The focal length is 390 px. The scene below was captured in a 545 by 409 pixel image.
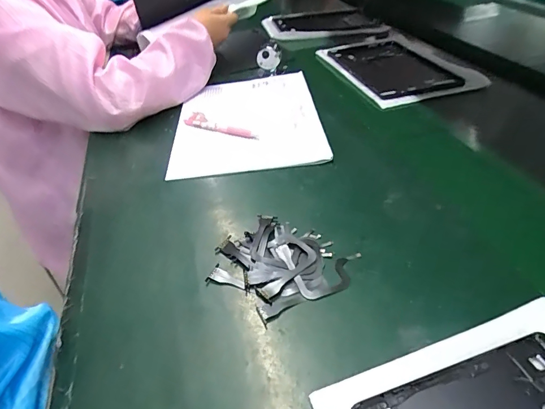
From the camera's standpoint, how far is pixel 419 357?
274 millimetres

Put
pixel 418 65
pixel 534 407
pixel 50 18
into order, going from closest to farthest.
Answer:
pixel 534 407 → pixel 50 18 → pixel 418 65

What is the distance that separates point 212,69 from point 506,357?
668mm

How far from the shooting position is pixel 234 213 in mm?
448

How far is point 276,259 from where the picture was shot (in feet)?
1.187

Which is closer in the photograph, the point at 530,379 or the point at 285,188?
the point at 530,379

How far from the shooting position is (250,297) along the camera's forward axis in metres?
0.333

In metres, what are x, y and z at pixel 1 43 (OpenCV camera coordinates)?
(-0.391, -0.232, 0.560)

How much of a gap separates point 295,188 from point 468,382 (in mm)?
272

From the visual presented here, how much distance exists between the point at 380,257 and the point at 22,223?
798 millimetres

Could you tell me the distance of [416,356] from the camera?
27.6 cm

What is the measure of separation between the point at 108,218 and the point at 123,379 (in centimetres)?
20.2

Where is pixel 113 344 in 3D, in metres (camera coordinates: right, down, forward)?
(-0.126, 0.111, 0.308)

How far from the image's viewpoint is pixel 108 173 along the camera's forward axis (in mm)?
522

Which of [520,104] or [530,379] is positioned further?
[520,104]

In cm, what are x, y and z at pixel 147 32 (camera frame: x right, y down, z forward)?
(-25.5, -35.2, 79.5)

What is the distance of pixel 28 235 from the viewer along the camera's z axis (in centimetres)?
85.7

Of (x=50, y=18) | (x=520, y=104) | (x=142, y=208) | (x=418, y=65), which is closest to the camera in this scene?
(x=142, y=208)

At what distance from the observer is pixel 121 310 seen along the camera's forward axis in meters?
0.332

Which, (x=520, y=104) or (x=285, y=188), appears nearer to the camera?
(x=285, y=188)

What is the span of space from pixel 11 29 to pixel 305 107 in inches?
17.29

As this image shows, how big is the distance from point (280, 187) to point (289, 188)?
11 millimetres

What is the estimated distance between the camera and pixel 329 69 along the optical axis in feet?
2.706
